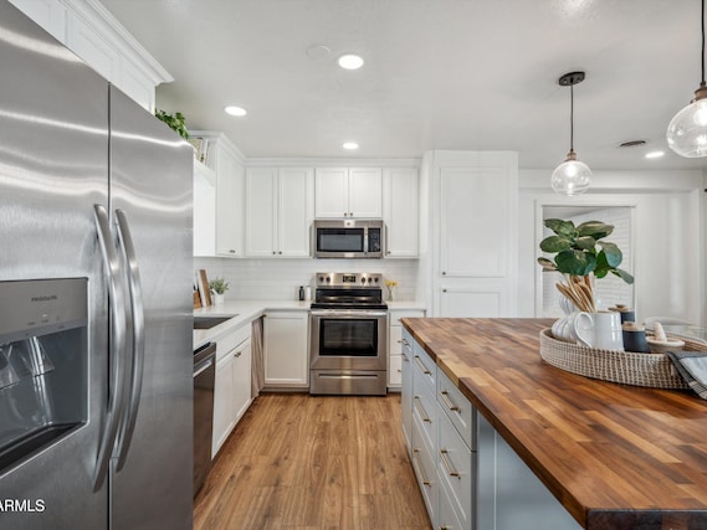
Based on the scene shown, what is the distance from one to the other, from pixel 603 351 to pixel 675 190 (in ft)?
14.8

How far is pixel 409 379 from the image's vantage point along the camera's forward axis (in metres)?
2.30

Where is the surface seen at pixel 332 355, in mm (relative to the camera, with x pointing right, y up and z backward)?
(-208, -888, -3488)

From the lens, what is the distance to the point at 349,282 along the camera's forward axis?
405 cm

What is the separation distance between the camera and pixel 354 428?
9.19 ft

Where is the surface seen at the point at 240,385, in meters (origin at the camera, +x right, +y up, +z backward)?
(-0.89, -0.94, -2.79)

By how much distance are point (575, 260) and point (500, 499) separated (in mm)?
796

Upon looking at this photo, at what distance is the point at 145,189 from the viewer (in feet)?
3.35

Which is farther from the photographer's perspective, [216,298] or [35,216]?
[216,298]

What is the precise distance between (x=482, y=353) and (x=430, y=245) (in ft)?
6.61

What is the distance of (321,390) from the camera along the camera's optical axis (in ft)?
11.4

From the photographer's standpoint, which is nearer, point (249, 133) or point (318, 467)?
point (318, 467)

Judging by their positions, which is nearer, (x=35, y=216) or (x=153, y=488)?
(x=35, y=216)

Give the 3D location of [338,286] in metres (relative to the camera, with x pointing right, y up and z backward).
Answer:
(-0.17, -0.24, -4.05)

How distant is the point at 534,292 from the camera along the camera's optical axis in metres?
4.44

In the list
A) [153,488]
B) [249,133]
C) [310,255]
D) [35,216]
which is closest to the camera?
[35,216]

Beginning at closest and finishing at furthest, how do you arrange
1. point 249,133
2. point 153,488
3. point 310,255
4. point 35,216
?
point 35,216, point 153,488, point 249,133, point 310,255

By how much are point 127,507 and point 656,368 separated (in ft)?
5.13

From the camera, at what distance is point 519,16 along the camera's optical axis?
5.28ft

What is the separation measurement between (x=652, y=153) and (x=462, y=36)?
3167 mm

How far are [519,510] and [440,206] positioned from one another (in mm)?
2758

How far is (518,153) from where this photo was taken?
11.9 feet

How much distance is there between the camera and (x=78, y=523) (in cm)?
77
